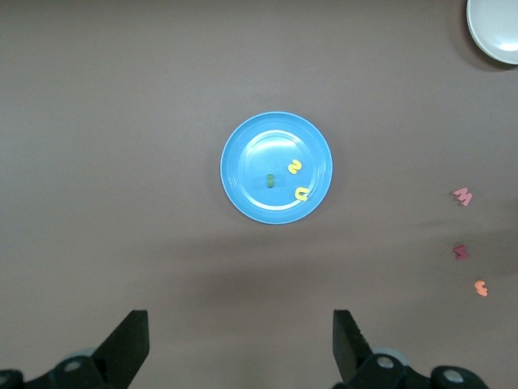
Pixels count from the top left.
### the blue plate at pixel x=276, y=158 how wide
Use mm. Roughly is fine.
Approximately 198 millimeters.

